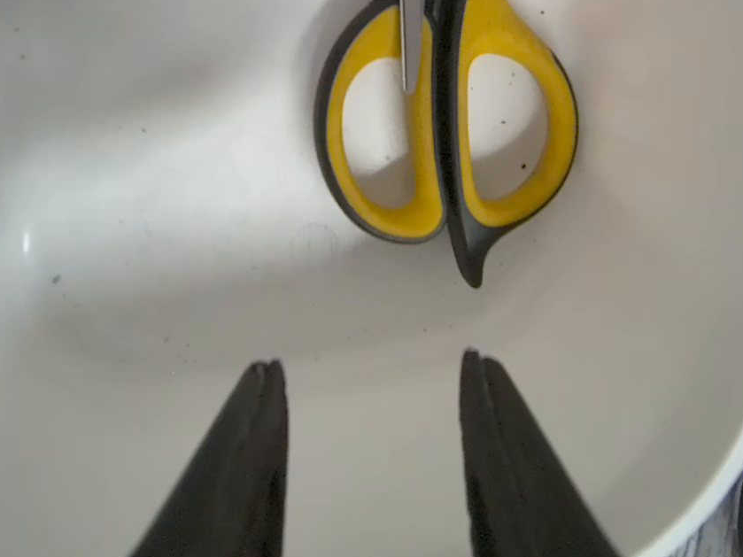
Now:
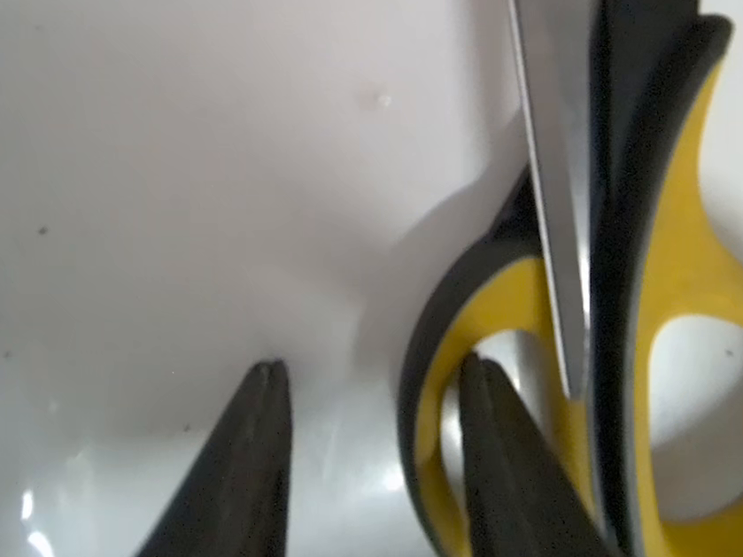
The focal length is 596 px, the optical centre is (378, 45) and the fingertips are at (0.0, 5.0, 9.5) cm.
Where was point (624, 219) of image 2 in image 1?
out of view
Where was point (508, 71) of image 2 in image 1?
out of view
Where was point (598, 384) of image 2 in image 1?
[437, 86]
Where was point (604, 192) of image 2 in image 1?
out of view
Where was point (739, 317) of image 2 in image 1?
[517, 53]
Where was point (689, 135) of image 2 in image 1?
out of view
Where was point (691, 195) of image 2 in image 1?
out of view
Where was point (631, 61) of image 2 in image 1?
out of view
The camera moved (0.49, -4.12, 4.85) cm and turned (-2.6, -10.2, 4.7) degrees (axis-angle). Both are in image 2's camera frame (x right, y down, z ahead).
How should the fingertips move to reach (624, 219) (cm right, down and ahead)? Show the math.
Same point in image 1: out of view, so can't triangulate
Depth: about 8.3 cm
Right of the camera = (x - centre x) * depth / focal length = (624 - 378) * 8.3 / 596 = 3.4 cm
Down from the camera = (y - centre y) * depth / focal length = (219 - 45) * 8.3 / 596 = 2.4 cm
From the fingertips = (right, down, depth) - fingertips = (3.4, 2.4, 8.3) - (0.0, 5.0, 9.5) = (3.4, -2.6, -1.2) cm
Between the fingers? no
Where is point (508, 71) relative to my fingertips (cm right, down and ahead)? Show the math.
Same point in image 1: out of view, so can't triangulate
Depth: about 8.8 cm
Right of the camera = (x - centre x) * depth / focal length = (508 - 378) * 8.8 / 596 = 1.9 cm
Down from the camera = (y - centre y) * depth / focal length = (71 - 45) * 8.8 / 596 = 0.4 cm
From the fingertips = (right, down, depth) - fingertips = (1.9, 0.4, 8.8) - (0.0, 5.0, 9.5) = (1.9, -4.6, -0.7) cm
Between the fingers? no
